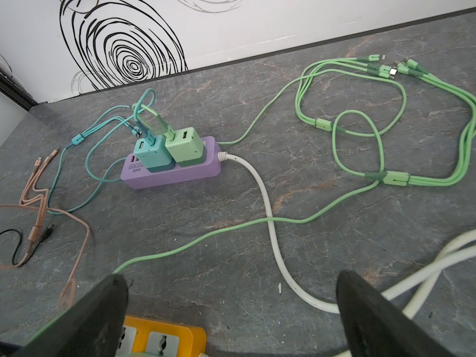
1. I need the purple power strip lined up with the gripper without moving the gripper. Should I move it left or right, as it appears in the image?
Right
2. Which horizontal direction in the frame should the gripper slide to get away from the teal charger?
Right
